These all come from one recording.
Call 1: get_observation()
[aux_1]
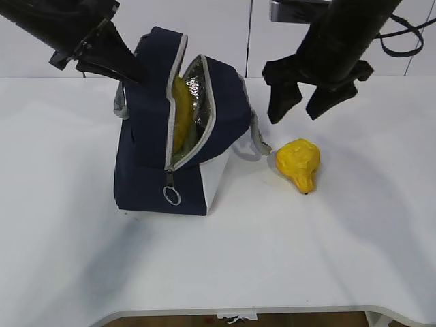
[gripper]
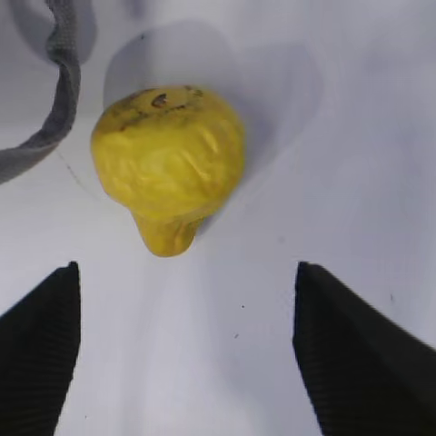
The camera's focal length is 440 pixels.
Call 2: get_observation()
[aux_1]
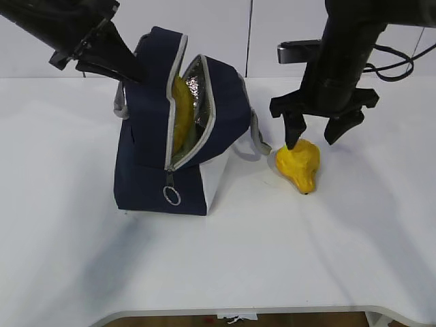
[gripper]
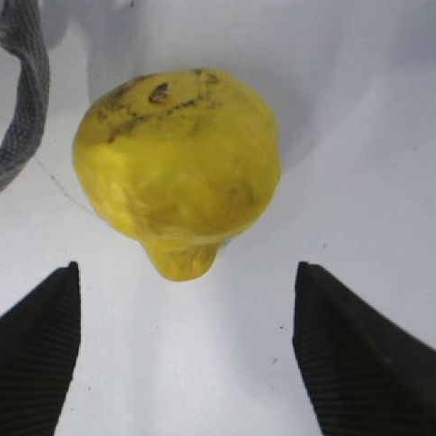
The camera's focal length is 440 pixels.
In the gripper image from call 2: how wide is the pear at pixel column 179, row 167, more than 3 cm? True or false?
True.

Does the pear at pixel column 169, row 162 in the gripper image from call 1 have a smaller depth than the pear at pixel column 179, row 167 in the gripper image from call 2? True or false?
False.

